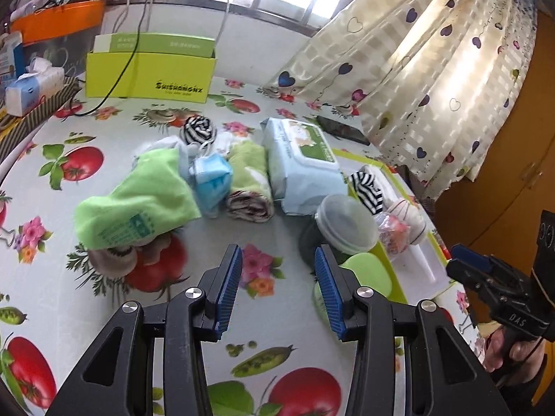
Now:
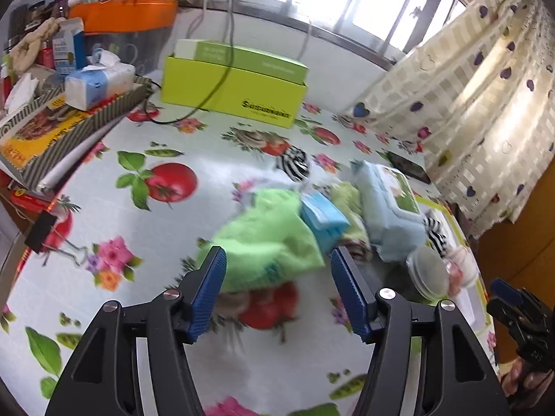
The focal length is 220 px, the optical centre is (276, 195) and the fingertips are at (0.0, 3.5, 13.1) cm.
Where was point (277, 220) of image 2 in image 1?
[147, 173]
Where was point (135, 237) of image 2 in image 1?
[49, 214]
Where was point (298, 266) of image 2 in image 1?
[168, 218]
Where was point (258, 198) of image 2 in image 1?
[139, 160]
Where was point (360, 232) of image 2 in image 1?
[257, 185]
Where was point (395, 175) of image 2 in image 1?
[305, 127]
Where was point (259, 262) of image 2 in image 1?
[124, 214]
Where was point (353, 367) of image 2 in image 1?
[261, 339]
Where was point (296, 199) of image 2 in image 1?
[171, 153]
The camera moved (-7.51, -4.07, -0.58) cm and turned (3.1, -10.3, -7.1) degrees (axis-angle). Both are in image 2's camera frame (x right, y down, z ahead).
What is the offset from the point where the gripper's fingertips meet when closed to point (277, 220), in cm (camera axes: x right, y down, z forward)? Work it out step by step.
Same point in image 1: (147, 173)
Lens distortion: too large to triangulate
Estimated depth ≈ 18.2 cm
Right of the camera = (x - centre x) · depth / focal length = (277 - 276) · 18.2 / 220 = 0.1 cm
Down from the camera = (y - centre y) · depth / focal length = (220 - 195) · 18.2 / 220 = 2.1 cm
From the fingertips = (right, down, depth) - fingertips = (0.1, 2.1, 18.2) - (0.0, 3.5, 13.1) = (0.1, -1.4, 5.1) cm
If I closed now, would that point be between the fingertips? no
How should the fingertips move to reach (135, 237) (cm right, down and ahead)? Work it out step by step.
Same point in image 1: (49, 214)
Lens distortion: too large to triangulate
Estimated depth ≈ 18.1 cm
Right of the camera ≈ -13.8 cm
Down from the camera ≈ 4.1 cm
From the fingertips = (right, down, depth) - fingertips = (-13.8, 4.1, 18.1) - (0.0, 3.5, 13.1) = (-13.8, 0.6, 5.0) cm
If I closed now, would that point be between the fingertips? no
